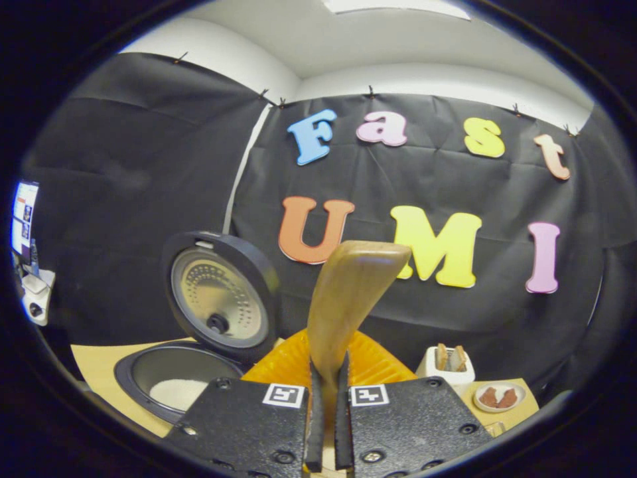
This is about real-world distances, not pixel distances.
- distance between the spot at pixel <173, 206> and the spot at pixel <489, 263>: 142 cm
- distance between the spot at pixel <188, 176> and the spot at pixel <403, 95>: 125 cm
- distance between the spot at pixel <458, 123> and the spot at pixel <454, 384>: 115 cm
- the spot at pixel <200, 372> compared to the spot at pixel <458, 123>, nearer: The spot at pixel <200, 372>
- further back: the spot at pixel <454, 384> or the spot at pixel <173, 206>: The spot at pixel <173, 206>
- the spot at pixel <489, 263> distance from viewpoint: 58 cm
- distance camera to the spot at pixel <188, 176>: 95 cm
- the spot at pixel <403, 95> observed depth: 82 cm
